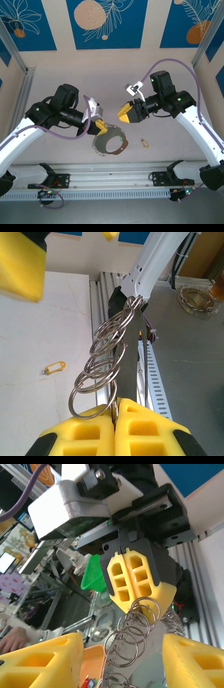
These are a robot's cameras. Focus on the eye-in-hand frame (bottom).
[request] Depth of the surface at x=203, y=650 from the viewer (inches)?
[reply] 2.8in
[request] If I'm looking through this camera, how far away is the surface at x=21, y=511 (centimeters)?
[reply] 80.4cm
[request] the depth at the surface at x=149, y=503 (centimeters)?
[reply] 14.4cm
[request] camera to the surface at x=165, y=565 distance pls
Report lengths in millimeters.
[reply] 154mm
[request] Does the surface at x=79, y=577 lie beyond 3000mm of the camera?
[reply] Yes
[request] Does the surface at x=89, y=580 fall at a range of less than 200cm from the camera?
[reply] Yes
